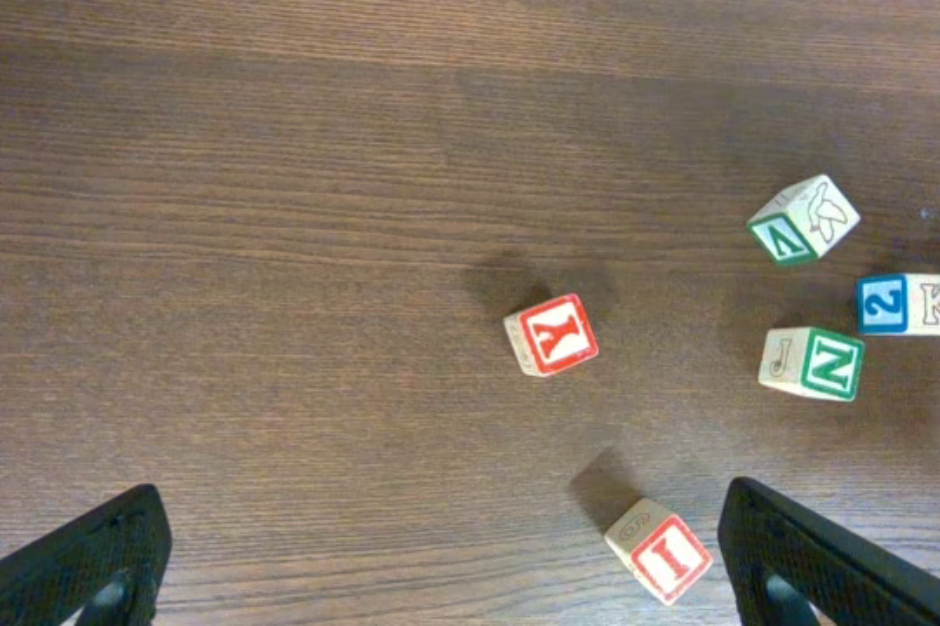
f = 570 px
The red-marked cube at (549, 331): how far in front of the fingers, along the direction the hand points?
0.152m

From the jaws, how far left or right is the red-marked cube at (549, 331)?
right by 0.044m

